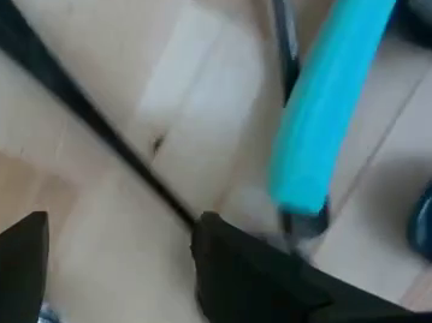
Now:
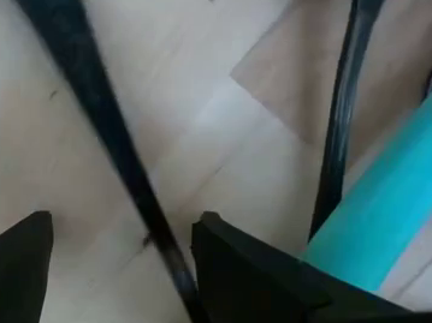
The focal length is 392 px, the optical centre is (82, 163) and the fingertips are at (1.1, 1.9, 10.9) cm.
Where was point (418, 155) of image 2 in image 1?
[345, 23]
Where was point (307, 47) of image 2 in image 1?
out of view
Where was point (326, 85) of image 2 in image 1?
out of view
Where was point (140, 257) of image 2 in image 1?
[154, 159]
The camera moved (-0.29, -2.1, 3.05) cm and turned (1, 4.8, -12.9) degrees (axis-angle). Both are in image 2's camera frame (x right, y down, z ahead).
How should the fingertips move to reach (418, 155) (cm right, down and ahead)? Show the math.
Match in image 1: (345, 23)
Lens distortion: small
With the camera's turn undone = (345, 23) rotated by (-1, -4.8, 12.9) degrees = (321, 93)
Shift in x = 321 - 418 = -97 px
Pixels from centre = 321 - 82 = 239 px
Depth = (focal length * move right - pixels from centre * move ahead) / shift = (392 * (-0.29) - 239 * 3.05) / (-97) = (-113.68 - 728.95) / (-97) = -842.63 / (-97) = 8.7 cm
Right of the camera = (x - centre x) * depth / focal length = (418 - 82) * 8.7 / 392 = 7.5 cm
Down from the camera = (y - centre y) * depth / focal length = (155 - 163) * 8.7 / 392 = -0.2 cm
Offset = (right, down, depth) - fingertips = (7.5, -0.2, 8.7) - (1.1, 1.9, 10.9) = (6.4, -2.1, -2.2) cm
If I closed now, would that point be between the fingertips? no
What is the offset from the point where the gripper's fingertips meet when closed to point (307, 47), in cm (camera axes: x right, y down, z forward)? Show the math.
Match in image 1: out of view, so can't triangulate
Estimated depth: about 9.9 cm
Right of the camera = (x - centre x) * depth / focal length = (307 - 82) * 9.9 / 392 = 5.7 cm
Down from the camera = (y - centre y) * depth / focal length = (47 - 163) * 9.9 / 392 = -2.9 cm
Offset = (right, down, depth) - fingertips = (5.7, -2.9, 9.9) - (1.1, 1.9, 10.9) = (4.6, -4.8, -1.0) cm
If I closed now, would that point be between the fingertips? no
